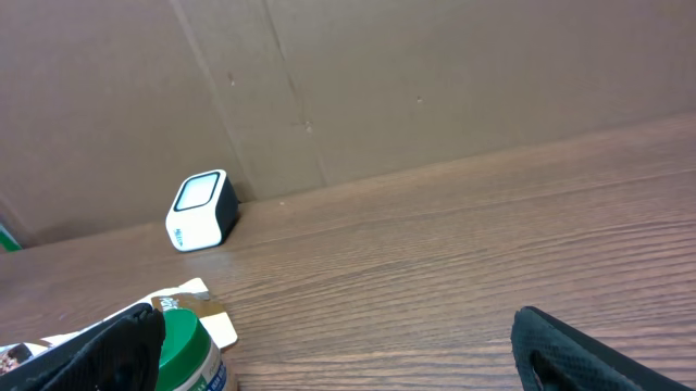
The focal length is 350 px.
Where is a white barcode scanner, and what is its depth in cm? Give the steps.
Position in the image: (201, 215)
Edges: (165, 220), (238, 201)
Size in pixels = √((238 − 165)² + (220 − 201)²) = 75 px
Real size ≈ 12.1 cm
Depth = focal length × real size / size in pixels = 350 × 12.1 / 75 = 56.5 cm
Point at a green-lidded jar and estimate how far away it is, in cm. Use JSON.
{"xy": [191, 365], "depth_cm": 25.4}
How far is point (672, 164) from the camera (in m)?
0.421
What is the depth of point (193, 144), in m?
0.669
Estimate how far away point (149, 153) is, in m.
0.694
